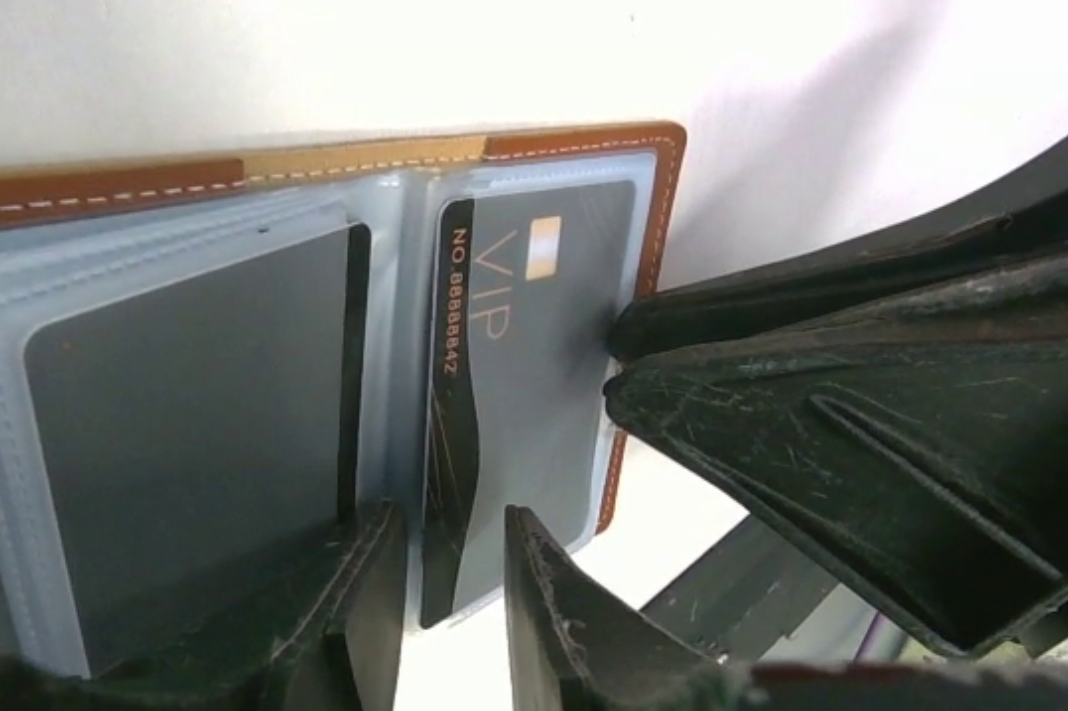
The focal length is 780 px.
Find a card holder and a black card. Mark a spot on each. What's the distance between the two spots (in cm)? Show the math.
Card holder: pixel (135, 400), depth ≈ 10.1 cm
Black card: pixel (197, 400), depth ≈ 10.7 cm
Gap across the image ≈ 0.6 cm
Depth gap = 10.7 - 10.1 = 0.6 cm
Total distance = sqrt(gap across the image^2 + depth gap^2) = sqrt(0.6^2 + 0.6^2) = 0.8 cm
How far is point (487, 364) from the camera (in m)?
0.15
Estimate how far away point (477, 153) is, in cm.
12.7
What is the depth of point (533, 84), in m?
0.13
